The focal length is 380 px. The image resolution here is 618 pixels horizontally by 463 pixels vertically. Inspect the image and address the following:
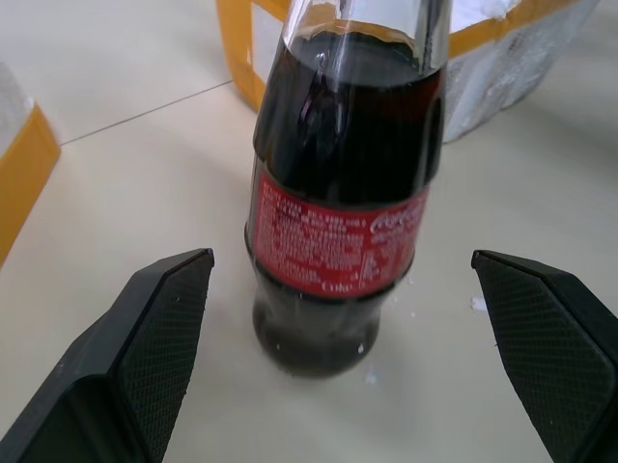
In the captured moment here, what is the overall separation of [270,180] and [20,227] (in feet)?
0.62

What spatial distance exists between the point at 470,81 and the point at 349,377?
19.8cm

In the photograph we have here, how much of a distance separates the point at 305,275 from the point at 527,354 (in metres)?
0.06

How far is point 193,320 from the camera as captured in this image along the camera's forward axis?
3.47 inches

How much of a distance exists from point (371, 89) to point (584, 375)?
0.211ft

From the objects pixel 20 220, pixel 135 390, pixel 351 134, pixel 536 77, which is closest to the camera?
pixel 135 390

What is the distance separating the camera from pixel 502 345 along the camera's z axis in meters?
0.09

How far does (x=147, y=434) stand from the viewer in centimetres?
6.5

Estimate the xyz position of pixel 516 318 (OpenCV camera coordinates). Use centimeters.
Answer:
(4.5, 1.8, 8.2)

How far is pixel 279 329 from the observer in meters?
0.15

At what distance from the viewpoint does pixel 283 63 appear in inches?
3.38

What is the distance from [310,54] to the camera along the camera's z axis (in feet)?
0.26

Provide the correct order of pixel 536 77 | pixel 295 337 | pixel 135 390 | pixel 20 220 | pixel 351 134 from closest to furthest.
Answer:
1. pixel 135 390
2. pixel 351 134
3. pixel 295 337
4. pixel 20 220
5. pixel 536 77

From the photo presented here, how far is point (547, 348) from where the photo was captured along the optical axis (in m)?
0.07

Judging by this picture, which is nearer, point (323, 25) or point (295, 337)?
point (323, 25)

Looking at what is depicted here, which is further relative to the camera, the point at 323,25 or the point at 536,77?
the point at 536,77

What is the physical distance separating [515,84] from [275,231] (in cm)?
27.6

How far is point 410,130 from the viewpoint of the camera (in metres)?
0.09

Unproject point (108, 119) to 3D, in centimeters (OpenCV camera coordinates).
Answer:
(-14.2, -8.2, 27.3)

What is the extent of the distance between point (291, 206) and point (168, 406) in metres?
0.05

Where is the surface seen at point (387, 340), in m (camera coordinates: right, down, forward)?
(0.037, 0.049, 0.177)

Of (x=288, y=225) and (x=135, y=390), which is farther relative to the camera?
(x=288, y=225)

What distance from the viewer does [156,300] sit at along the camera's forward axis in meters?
0.07
